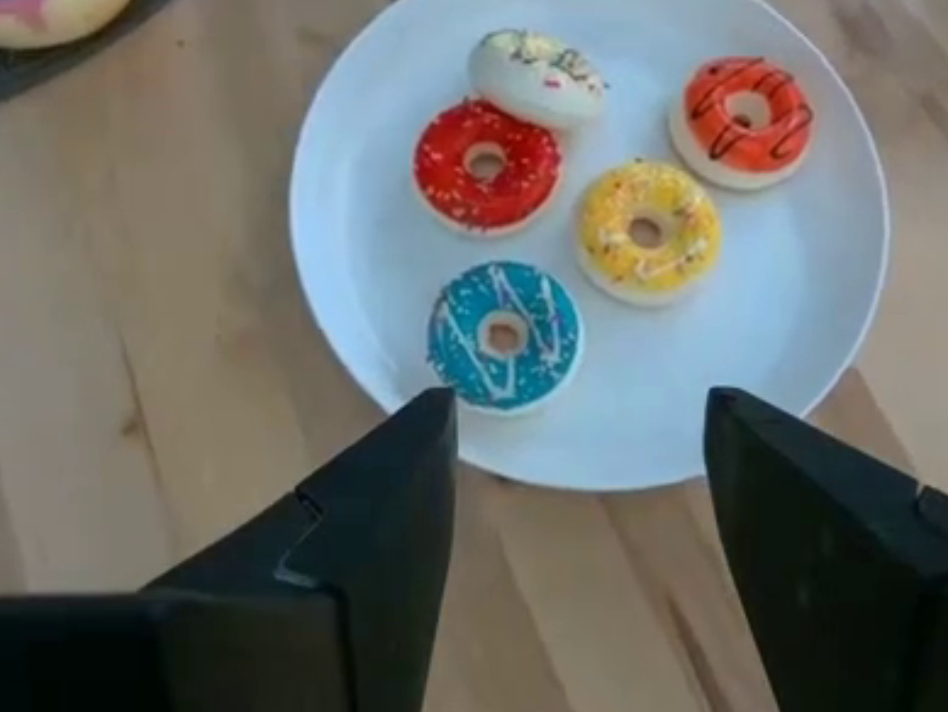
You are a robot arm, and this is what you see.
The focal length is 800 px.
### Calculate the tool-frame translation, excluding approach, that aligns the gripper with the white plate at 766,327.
You'd move 7.1 cm right and 4.7 cm down.

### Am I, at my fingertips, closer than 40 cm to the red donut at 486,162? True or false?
True

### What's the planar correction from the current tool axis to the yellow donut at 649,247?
It's 3.1 cm right and 2.2 cm down.

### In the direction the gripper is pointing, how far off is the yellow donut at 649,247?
16.2 cm or so.

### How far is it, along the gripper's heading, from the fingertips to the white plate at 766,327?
Estimated 15.1 cm.

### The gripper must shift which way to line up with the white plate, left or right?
It's right for the white plate.

